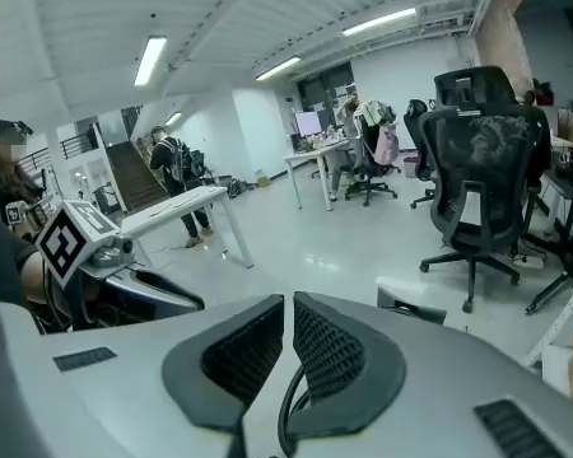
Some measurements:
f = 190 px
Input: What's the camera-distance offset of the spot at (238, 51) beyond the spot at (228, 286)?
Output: The gap is 108 cm.
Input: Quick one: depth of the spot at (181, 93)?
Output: Close to 347 cm.
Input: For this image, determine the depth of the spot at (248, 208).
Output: Depth: 332 cm.
